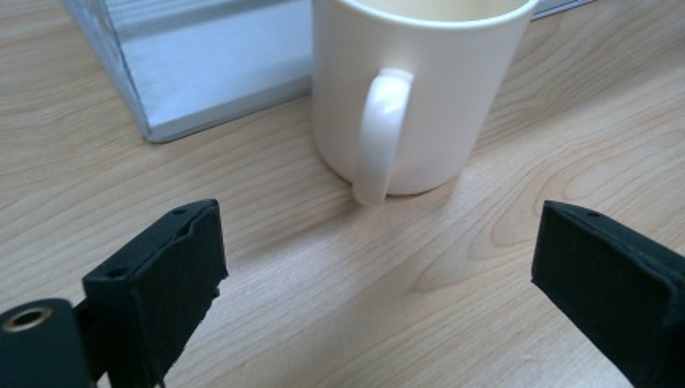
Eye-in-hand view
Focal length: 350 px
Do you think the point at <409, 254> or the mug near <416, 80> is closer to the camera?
The mug near <416, 80>, by the look of it.
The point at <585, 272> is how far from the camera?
76 mm.
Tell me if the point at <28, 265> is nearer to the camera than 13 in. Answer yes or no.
Yes
